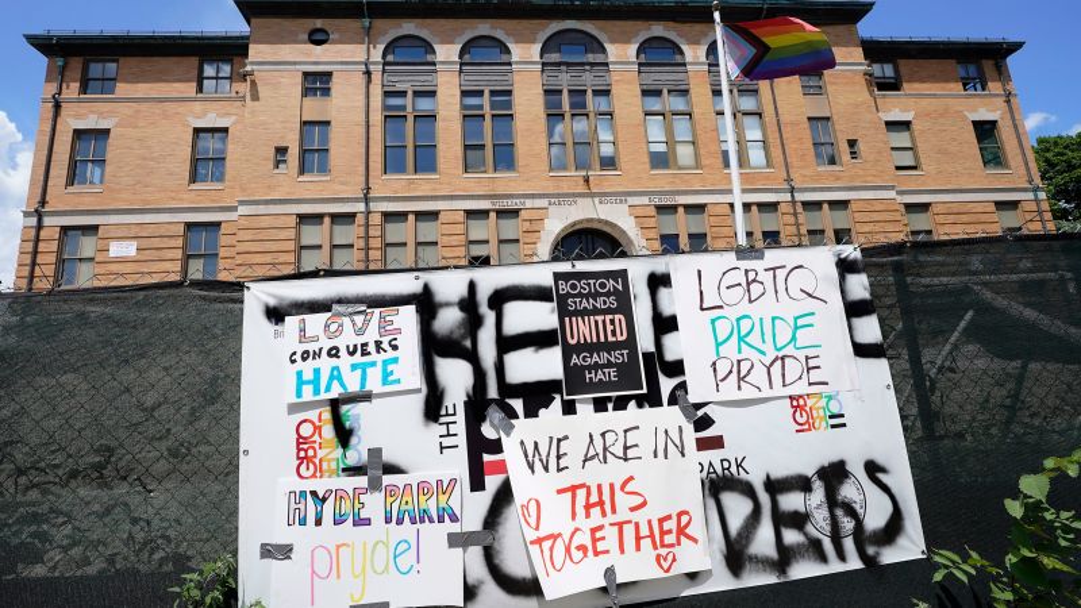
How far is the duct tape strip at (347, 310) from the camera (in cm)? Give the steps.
Opposite edges: (331, 309), (368, 309)
Physical size ≈ 22.6 cm
Size in pixels = 368 - 331 = 37 px
Focal length ≈ 560 px
Depth = focal length · physical size / size in pixels = 560 · 22.6 / 37 = 342.1 cm
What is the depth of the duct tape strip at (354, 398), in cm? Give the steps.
Opposite edges: (336, 399), (372, 394)
Physical size ≈ 21.2 cm
Size in pixels = √((372 - 336)² + (399 - 394)²) = 36 px
Depth = focal length · physical size / size in pixels = 560 · 21.2 / 36 = 329.8 cm
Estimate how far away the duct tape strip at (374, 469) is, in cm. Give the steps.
Opposite edges: (374, 447), (374, 492)
Physical size ≈ 25.2 cm
Size in pixels = 492 - 447 = 45 px
Depth = focal length · physical size / size in pixels = 560 · 25.2 / 45 = 313.6 cm
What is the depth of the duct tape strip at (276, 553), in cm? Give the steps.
Opposite edges: (259, 550), (293, 552)
Physical size ≈ 19.1 cm
Size in pixels = √((293 - 259)² + (552 - 550)²) = 34 px
Depth = focal length · physical size / size in pixels = 560 · 19.1 / 34 = 314.6 cm
